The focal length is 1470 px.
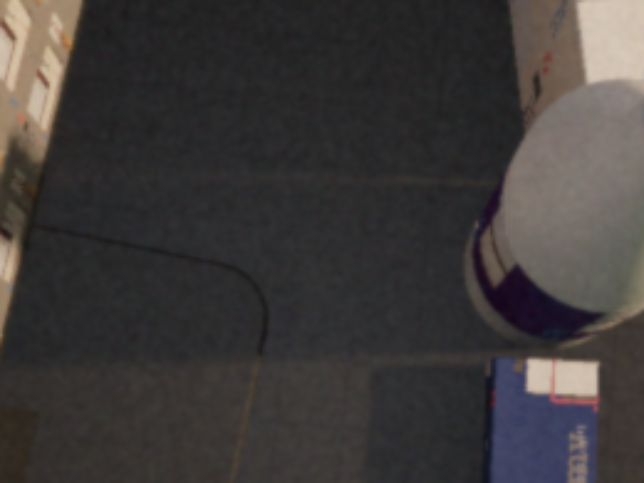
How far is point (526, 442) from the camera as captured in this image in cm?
62.6

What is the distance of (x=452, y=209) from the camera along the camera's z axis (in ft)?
2.225

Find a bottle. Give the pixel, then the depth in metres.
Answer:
(617, 199), 0.442 metres

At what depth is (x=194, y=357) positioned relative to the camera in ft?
2.159

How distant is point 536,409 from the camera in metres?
0.628

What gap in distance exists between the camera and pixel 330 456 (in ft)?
2.167

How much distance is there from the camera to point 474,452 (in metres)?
0.660

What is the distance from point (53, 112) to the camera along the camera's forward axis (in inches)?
20.58

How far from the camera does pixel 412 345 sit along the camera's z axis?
668 mm
